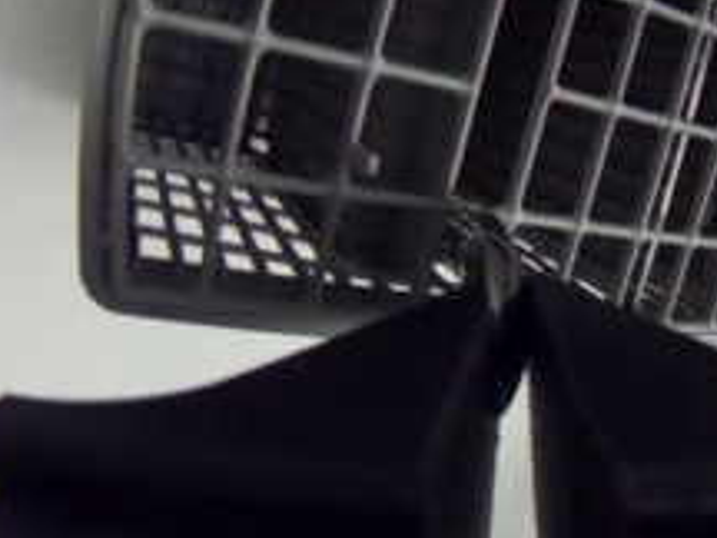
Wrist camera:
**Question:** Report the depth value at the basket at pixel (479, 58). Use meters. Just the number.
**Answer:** 0.107

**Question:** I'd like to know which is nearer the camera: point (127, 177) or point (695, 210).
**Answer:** point (127, 177)

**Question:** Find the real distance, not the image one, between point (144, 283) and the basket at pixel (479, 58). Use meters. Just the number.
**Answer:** 0.060

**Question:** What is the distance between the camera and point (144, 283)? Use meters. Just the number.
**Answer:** 0.107

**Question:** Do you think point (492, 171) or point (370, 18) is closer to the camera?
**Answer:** point (370, 18)

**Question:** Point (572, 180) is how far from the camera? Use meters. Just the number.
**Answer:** 0.128

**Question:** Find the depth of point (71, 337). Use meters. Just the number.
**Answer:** 0.233

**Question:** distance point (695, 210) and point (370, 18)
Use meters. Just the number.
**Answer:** 0.076

